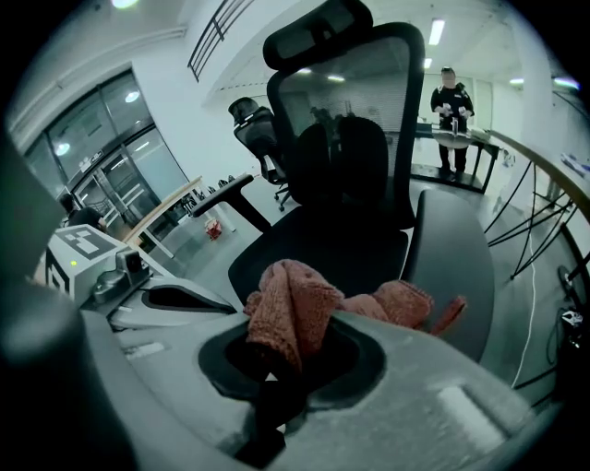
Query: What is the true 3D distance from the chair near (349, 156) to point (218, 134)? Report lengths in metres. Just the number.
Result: 4.10
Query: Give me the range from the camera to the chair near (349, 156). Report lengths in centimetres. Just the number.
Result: 34
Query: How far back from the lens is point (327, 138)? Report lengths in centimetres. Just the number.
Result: 35
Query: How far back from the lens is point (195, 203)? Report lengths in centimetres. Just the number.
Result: 285
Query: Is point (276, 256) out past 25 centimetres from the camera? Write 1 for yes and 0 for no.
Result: 1
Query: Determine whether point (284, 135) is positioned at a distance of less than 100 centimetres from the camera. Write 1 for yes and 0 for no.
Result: 1
